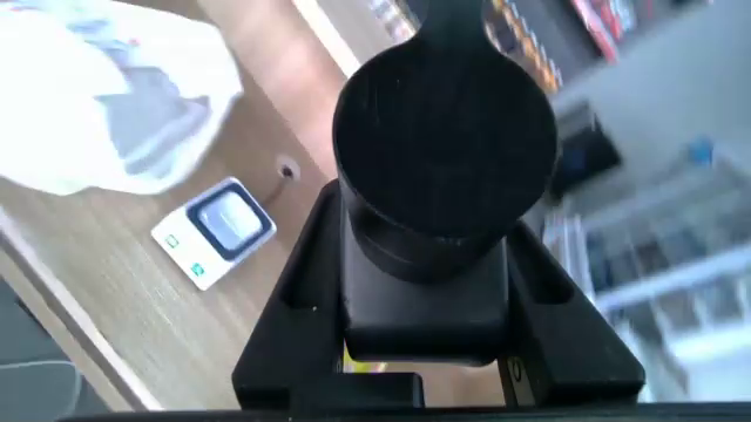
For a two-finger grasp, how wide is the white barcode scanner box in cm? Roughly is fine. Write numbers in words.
twelve centimetres

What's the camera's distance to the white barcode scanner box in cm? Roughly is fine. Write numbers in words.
forty-five centimetres

